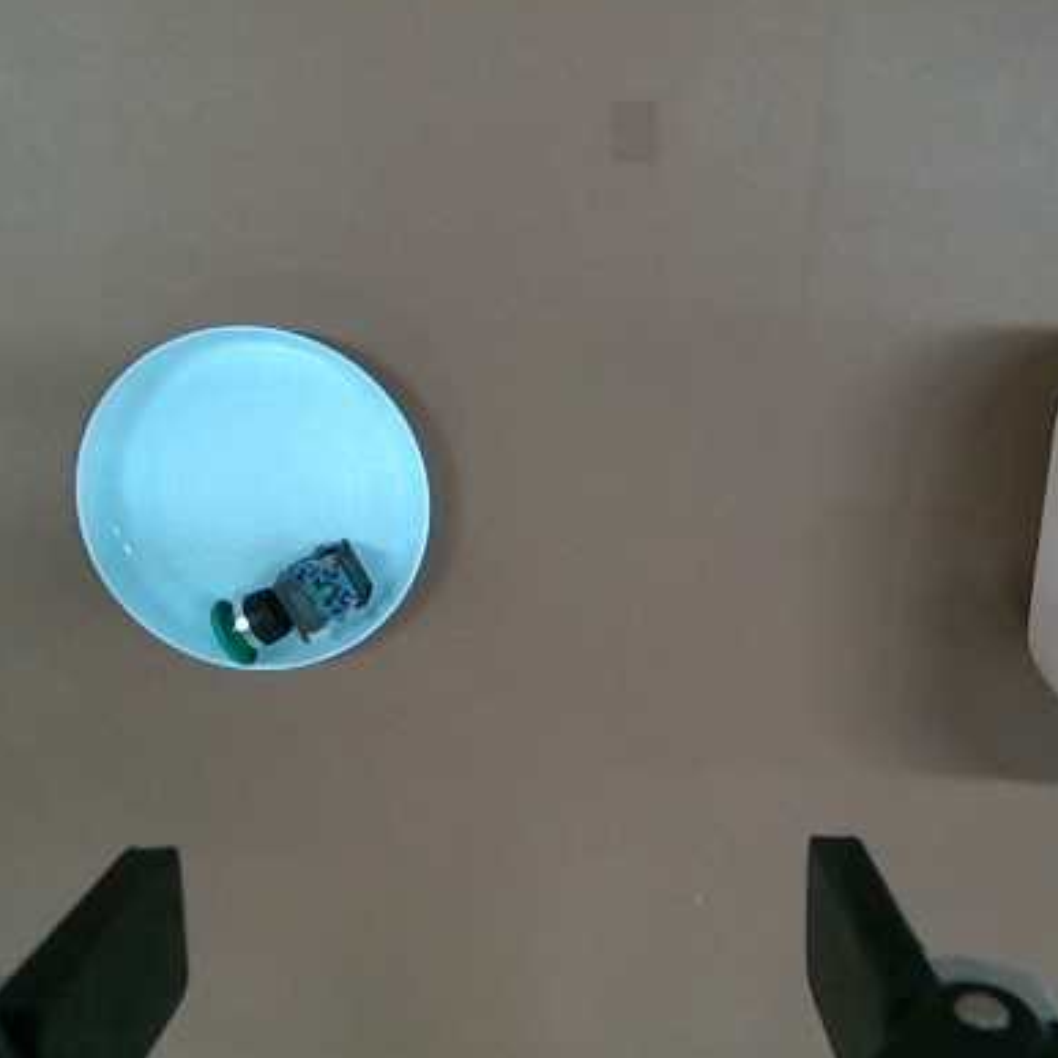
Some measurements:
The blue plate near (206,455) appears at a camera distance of 564 mm.
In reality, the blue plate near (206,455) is 185 mm wide.
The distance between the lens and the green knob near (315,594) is 549 mm.
